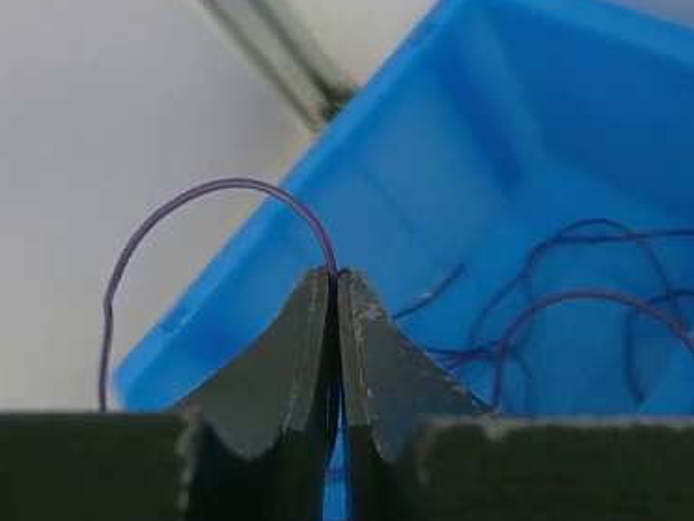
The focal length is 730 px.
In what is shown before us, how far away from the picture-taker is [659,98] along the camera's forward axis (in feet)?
0.794

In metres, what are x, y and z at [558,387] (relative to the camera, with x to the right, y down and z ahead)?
(0.085, 0.050, 0.298)

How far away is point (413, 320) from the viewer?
34.0cm

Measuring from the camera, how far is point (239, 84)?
42.0 centimetres

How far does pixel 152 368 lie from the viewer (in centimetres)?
25.6

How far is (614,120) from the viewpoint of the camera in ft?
0.904

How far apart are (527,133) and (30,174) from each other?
9.17 inches

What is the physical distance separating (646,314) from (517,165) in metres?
0.087

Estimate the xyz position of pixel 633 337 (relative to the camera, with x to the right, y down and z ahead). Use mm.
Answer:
(113, 30, 292)

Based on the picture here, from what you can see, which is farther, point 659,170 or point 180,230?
point 180,230

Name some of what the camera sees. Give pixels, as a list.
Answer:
- purple cable (217,185)

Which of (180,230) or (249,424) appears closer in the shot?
(249,424)

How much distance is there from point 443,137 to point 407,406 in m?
0.223

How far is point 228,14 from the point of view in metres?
0.385

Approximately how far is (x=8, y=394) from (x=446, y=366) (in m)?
0.224

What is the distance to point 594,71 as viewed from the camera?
25.7cm

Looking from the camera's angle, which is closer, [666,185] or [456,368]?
[666,185]

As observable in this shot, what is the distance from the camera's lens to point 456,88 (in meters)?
0.283
